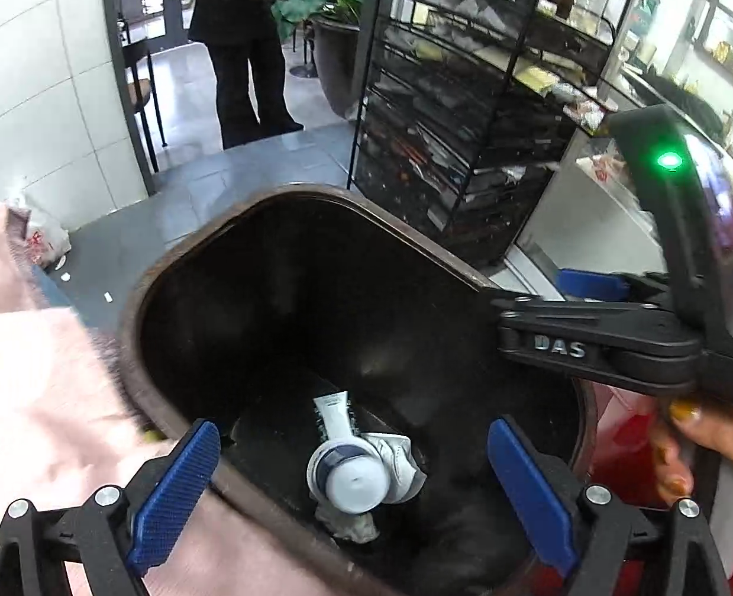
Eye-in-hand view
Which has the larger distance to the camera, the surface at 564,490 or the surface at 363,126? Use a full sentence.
Looking at the surface at 564,490 and the surface at 363,126, the one further back is the surface at 363,126.
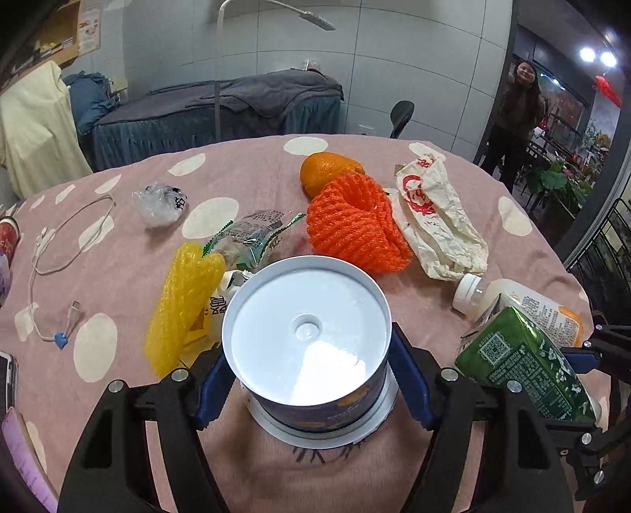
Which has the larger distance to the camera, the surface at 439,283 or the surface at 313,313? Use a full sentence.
Looking at the surface at 439,283 and the surface at 313,313, the one further back is the surface at 439,283.
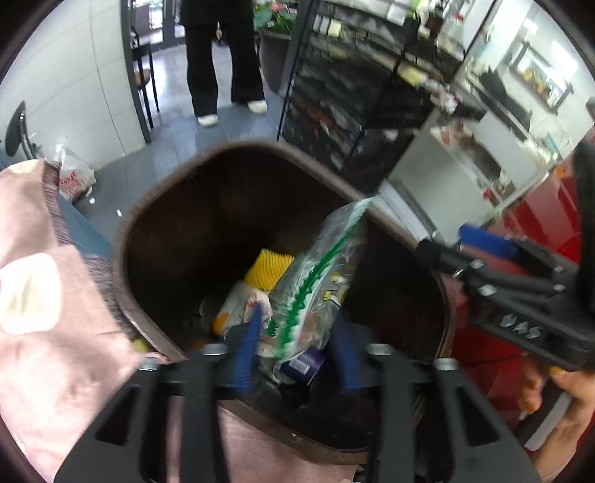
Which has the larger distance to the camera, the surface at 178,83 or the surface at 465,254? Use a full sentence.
Looking at the surface at 178,83 and the surface at 465,254, the one further back is the surface at 178,83.
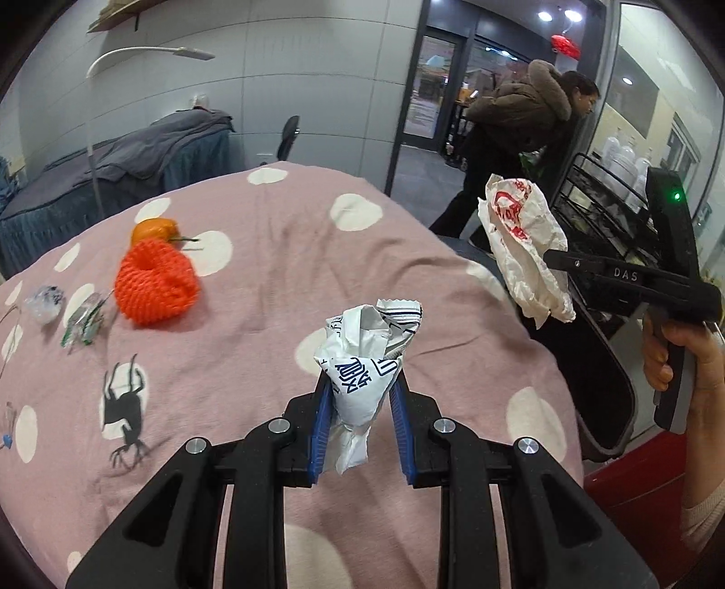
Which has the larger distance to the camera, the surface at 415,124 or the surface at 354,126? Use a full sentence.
Looking at the surface at 415,124 and the surface at 354,126, the one further back is the surface at 415,124.
